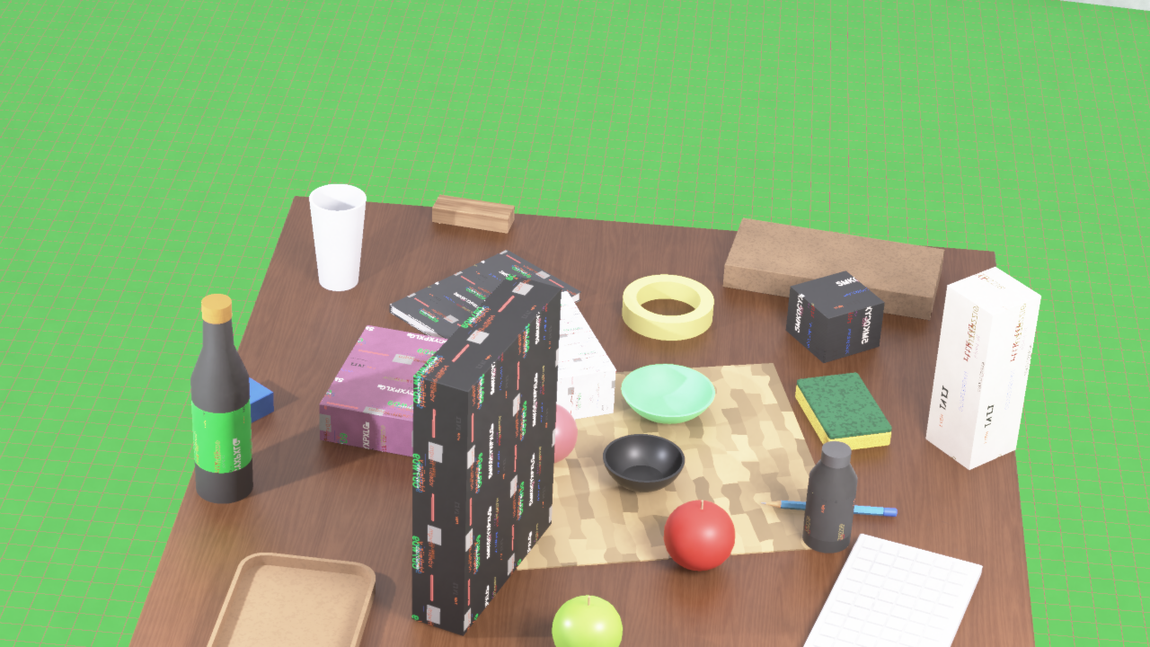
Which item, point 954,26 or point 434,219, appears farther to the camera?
point 954,26

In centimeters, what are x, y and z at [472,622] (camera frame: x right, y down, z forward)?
(-10.1, 29.4, 247.2)

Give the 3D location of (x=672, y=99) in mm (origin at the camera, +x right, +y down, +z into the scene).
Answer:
(192, -441, 4947)

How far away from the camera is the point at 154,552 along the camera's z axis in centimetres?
368.1

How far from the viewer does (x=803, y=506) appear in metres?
2.65

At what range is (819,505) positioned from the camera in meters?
2.57

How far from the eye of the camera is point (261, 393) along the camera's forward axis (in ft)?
9.03

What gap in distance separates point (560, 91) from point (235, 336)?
1064 mm

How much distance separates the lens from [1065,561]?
3.75 metres

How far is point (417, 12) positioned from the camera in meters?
5.23

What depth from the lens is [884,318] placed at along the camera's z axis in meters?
2.98

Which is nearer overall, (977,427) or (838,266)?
(977,427)

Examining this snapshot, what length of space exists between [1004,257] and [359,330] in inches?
73.85

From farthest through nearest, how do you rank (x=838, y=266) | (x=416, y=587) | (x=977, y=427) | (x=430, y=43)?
(x=430, y=43) → (x=838, y=266) → (x=977, y=427) → (x=416, y=587)

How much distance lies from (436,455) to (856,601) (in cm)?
46.3

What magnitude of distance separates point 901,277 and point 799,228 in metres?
0.16

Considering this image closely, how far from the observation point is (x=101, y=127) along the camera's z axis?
15.612 ft
